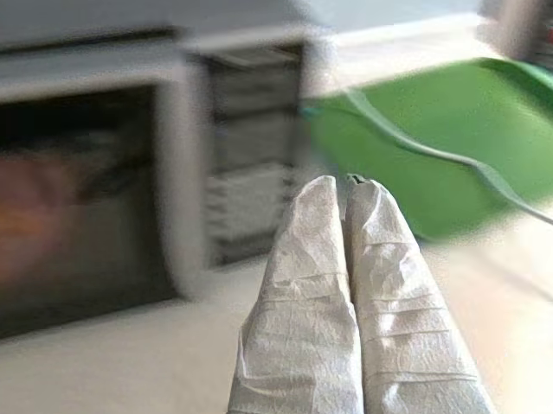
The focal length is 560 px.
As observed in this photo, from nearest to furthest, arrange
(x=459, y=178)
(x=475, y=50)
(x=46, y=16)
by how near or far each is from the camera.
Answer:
(x=46, y=16)
(x=459, y=178)
(x=475, y=50)

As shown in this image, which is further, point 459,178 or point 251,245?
point 459,178

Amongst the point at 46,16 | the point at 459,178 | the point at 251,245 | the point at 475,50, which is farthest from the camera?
the point at 475,50

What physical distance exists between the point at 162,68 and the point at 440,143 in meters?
0.561

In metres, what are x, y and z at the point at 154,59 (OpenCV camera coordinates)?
(-0.077, -0.093, 0.357)

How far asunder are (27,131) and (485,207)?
1.887 feet

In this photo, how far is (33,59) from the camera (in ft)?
1.125

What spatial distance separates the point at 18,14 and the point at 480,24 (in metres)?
0.902

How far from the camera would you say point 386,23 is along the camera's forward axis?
3.144 feet

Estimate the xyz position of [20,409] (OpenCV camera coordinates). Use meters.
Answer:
(-0.225, 0.178, 0.486)

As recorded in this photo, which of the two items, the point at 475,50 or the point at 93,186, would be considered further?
the point at 475,50

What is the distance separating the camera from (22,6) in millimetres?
385

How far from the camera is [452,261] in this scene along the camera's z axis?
2.140 ft

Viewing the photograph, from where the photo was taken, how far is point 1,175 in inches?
14.43

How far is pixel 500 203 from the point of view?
737mm

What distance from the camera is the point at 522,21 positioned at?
1.121 meters

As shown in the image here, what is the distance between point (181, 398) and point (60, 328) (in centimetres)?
12.7

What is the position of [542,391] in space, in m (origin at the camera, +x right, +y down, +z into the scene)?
(0.262, 0.182, 0.536)

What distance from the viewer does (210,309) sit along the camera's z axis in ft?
1.894

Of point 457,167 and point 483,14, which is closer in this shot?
point 457,167

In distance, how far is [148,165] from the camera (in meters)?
0.402

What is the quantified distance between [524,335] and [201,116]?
0.421m

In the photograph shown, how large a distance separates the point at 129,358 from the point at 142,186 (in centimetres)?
20.2
